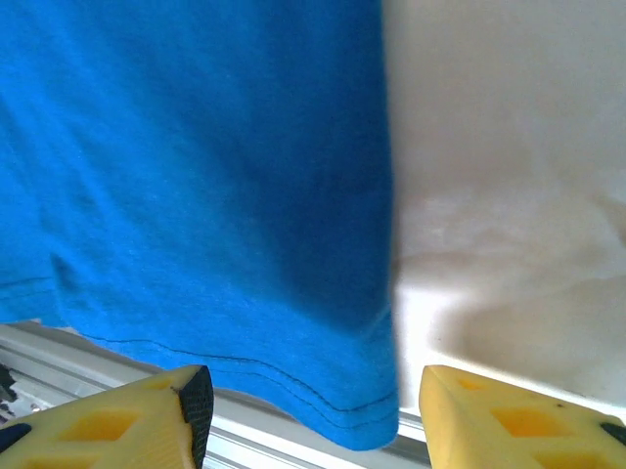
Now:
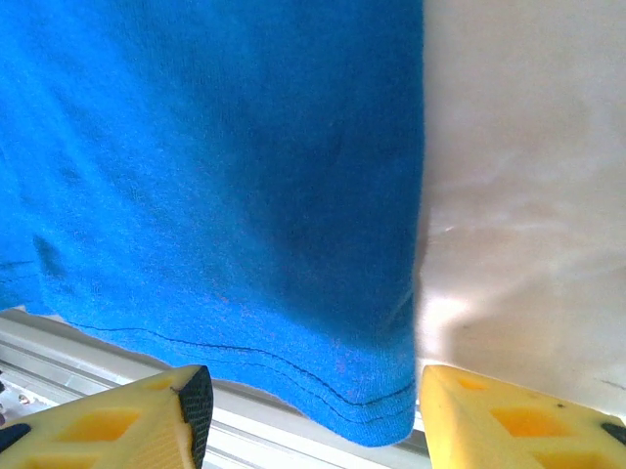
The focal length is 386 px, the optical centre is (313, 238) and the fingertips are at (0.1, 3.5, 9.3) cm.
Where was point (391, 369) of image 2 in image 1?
[373, 378]
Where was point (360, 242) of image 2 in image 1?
[341, 264]
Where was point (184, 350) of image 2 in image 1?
[187, 360]
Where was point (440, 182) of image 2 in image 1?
[407, 212]
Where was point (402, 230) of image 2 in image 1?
[376, 254]
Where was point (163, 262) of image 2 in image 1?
[168, 279]
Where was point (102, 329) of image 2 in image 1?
[112, 341]
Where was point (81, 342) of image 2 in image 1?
[91, 352]
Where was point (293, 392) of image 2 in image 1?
[287, 399]
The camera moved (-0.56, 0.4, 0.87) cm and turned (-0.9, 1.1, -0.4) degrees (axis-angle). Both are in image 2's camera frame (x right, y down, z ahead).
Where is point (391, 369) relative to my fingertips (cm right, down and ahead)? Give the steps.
Match in image 1: (373, 378)
Lens distortion: small
With the camera's turn undone = (373, 378) rotated by (0.9, -1.1, 0.4) degrees = (364, 371)
Disparity in x = 364 - 391 = -27 px
Pixels from centre = 364 - 313 = 51 px
Depth = (focal length * move right - pixels from centre * move ahead) / disparity = (386 * (-0.56) - 51 * 0.87) / (-27) = (-216.16 - 44.37) / (-27) = -260.53 / (-27) = 9.6 cm
Right of the camera = (x - centre x) * depth / focal length = (391 - 313) * 9.6 / 386 = 1.9 cm
Down from the camera = (y - centre y) * depth / focal length = (369 - 238) * 9.6 / 386 = 3.3 cm
From the fingertips = (right, down, depth) - fingertips = (1.9, 3.3, 9.6) - (0.1, 3.5, 9.3) = (1.8, -0.2, 0.3) cm
Is that point where the fingertips would close? yes
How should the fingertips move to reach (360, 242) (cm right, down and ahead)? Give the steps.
Match in image 1: (341, 264)
Lens distortion: small
With the camera's turn undone = (341, 264) rotated by (0.9, -1.1, 0.4) degrees = (333, 258)
Disparity in x = 333 - 360 = -27 px
Pixels from centre = 333 - 313 = 20 px
Depth = (focal length * move right - pixels from centre * move ahead) / disparity = (386 * (-0.56) - 20 * 0.87) / (-27) = (-216.16 - 17.4) / (-27) = -233.56 / (-27) = 8.7 cm
Right of the camera = (x - centre x) * depth / focal length = (360 - 313) * 8.7 / 386 = 1.1 cm
Down from the camera = (y - centre y) * depth / focal length = (242 - 238) * 8.7 / 386 = 0.1 cm
From the fingertips = (right, down, depth) - fingertips = (1.1, 0.1, 8.7) - (0.1, 3.5, 9.3) = (1.0, -3.4, -0.6) cm
Is that point where the fingertips would close? no
